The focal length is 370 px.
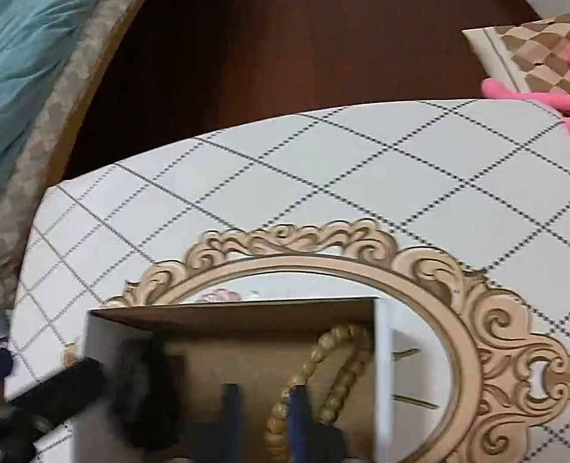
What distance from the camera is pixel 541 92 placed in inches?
18.87

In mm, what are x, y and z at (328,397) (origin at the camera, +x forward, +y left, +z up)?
(200, -27, -97)

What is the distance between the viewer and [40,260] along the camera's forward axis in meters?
0.342

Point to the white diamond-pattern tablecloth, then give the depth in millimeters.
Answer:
[327, 160], 275 millimeters

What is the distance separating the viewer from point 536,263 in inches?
7.80

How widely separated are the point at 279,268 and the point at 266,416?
0.324ft

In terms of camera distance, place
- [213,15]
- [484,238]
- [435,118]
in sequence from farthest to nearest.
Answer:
[213,15], [435,118], [484,238]

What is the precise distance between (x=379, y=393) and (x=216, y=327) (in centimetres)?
11.7

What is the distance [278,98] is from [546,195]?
83.1 cm

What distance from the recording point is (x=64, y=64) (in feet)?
1.831

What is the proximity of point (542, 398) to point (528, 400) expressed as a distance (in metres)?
0.010

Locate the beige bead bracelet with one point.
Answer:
(327,381)

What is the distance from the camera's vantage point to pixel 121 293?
0.284 metres

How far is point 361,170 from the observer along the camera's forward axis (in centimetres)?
26.2

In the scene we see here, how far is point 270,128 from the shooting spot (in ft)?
1.003

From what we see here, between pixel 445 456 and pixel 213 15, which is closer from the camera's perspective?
pixel 445 456

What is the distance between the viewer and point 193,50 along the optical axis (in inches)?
47.17

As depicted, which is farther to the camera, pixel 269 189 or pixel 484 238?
pixel 269 189

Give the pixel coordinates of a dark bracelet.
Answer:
(149, 393)

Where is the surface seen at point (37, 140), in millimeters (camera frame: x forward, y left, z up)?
(493, 398, 171)
